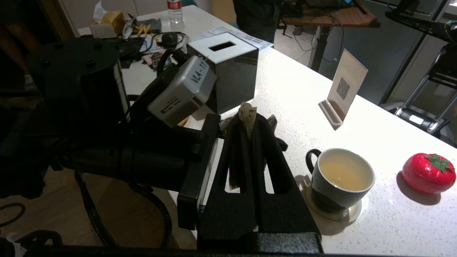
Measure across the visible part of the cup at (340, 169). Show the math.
Physical size ≈ 10.4 cm
Edge pixels: (336, 148), (347, 208)
Size in the image = sqrt((347 - 336)^2 + (208 - 148)^2) = 61 px
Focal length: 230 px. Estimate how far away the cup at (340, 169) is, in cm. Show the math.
Distance from the camera = focal length * physical size / size in the image = 230 * 10.4 / 61 = 39.2 cm
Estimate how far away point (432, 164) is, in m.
0.422
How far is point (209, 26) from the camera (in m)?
1.093
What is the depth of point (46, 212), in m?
1.312
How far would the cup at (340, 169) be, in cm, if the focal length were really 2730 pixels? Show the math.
Distance from the camera = focal length * physical size / size in the image = 2730 * 10.4 / 61 = 465.4 cm
